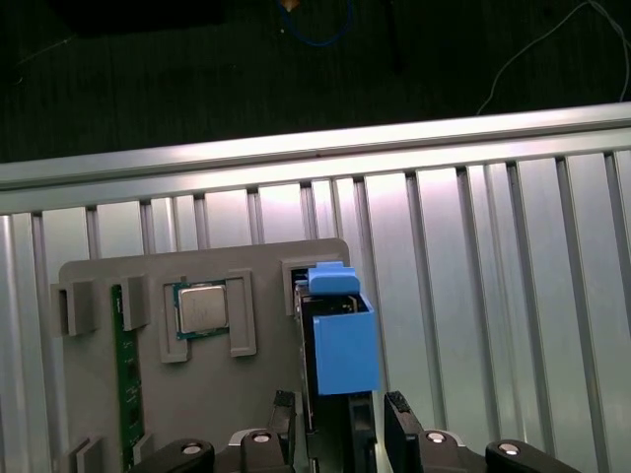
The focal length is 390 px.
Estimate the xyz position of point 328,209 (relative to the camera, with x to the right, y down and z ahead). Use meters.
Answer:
(0.010, -0.023, 0.290)

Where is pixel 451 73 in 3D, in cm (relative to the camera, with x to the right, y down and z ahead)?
(39.4, -48.7, 112.6)

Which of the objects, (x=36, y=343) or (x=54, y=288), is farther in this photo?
(x=36, y=343)

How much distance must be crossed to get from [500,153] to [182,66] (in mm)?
1044

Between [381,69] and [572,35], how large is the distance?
0.60m

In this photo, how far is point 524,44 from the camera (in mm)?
1150

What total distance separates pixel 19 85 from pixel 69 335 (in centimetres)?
118.1

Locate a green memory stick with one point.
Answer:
(126, 374)

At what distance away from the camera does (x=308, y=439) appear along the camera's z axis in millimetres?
132

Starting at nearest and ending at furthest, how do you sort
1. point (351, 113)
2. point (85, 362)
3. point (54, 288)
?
point (54, 288), point (85, 362), point (351, 113)

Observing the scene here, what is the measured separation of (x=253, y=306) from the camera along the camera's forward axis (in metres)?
0.28

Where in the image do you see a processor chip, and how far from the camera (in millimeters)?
[201, 306], 266 millimeters

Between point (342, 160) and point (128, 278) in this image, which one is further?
point (342, 160)

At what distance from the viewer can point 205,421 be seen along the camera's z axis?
0.895 feet

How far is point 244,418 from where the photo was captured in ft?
0.90

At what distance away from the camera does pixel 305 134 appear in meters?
0.29

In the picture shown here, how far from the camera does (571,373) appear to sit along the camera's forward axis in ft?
0.95

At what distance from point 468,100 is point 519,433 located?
104.2cm

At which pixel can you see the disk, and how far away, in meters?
[343,344], 0.127 meters

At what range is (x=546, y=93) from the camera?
114.3 centimetres
